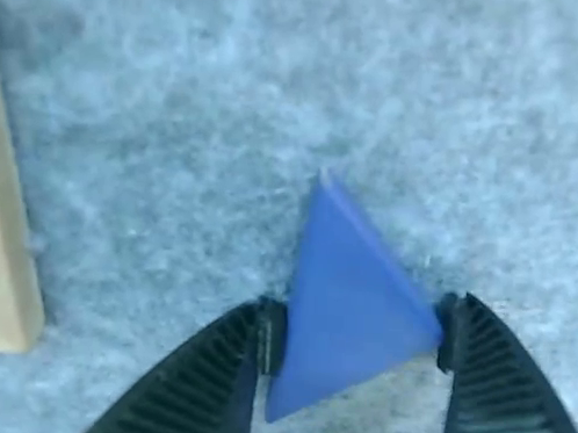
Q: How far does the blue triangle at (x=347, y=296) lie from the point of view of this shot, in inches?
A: 4 in
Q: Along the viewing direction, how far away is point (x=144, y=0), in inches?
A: 3 in
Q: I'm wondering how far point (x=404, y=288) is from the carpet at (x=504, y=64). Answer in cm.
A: 5 cm
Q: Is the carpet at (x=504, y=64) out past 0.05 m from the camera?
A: yep
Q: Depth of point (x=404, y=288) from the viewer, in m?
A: 0.10 m
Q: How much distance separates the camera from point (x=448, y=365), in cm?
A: 10 cm
